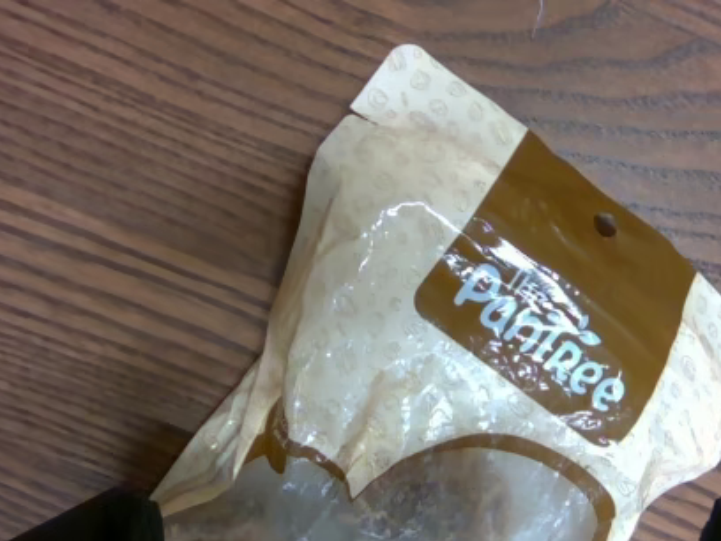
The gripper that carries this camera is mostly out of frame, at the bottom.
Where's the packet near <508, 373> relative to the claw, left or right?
right
